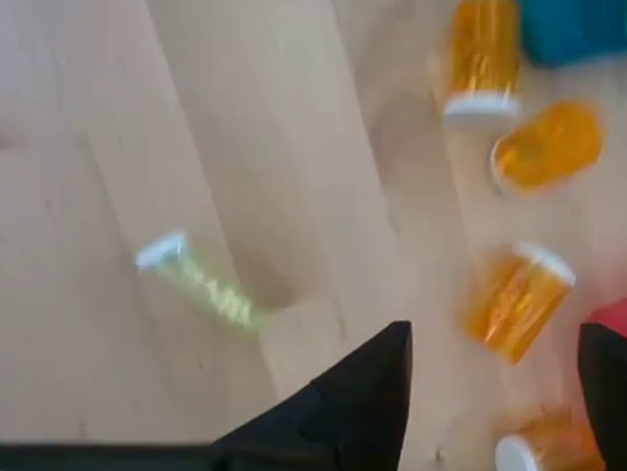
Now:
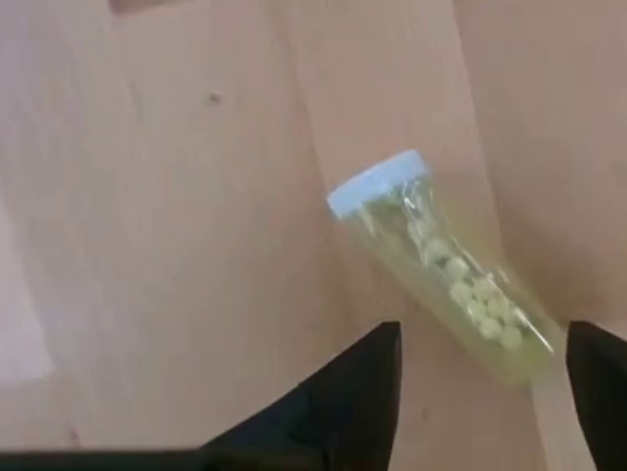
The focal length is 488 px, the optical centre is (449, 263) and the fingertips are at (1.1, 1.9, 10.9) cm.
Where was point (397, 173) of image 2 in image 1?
[172, 237]
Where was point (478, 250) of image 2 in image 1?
[219, 271]
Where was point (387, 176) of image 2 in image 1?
[169, 244]
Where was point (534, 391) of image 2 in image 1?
[261, 343]
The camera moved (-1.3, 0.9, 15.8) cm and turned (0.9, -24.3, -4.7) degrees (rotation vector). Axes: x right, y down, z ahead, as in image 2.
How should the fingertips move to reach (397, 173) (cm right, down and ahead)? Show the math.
Match in image 1: (172, 237)
Lens distortion: small
With the camera's turn undone = (172, 237) rotated by (-0.9, 24.3, 4.7) degrees = (406, 236)
Disparity in y = 236 − 173 = 63 px
Pixels from centre = 236 − 263 = -27 px
Depth = (focal length × move down − pixels from centre × move ahead) / disparity = (488 × 0.9 − (-27) × 15.8) / 63 = (439.2 − (-426.6)) / 63 = 865.8 / 63 = 13.7 cm
Right of the camera = (x − centre x) × depth / focal length = (397 − 449) × 13.7 / 488 = -1.5 cm
Down from the camera = (y − centre y) × depth / focal length = (173 − 263) × 13.7 / 488 = -2.5 cm
From the fingertips = (right, down, depth) − fingertips = (-1.5, -2.5, 13.7) − (1.1, 1.9, 10.9) = (-2.6, -4.4, 2.8) cm
Between the fingers? no
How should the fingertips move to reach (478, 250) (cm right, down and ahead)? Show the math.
Match in image 1: (219, 271)
Lens distortion: small, but the point shifts too little to triangulate reliably
Depth by eye ≈ 14.0 cm
Right of the camera = (x − centre x) × depth / focal length = (478 − 449) × 14.0 / 488 = 0.8 cm
Down from the camera = (y − centre y) × depth / focal length = (250 − 263) × 14.0 / 488 = -0.4 cm
From the fingertips = (right, down, depth) − fingertips = (0.8, -0.4, 14.0) − (1.1, 1.9, 10.9) = (-0.3, -2.3, 3.1) cm
Between the fingers? no
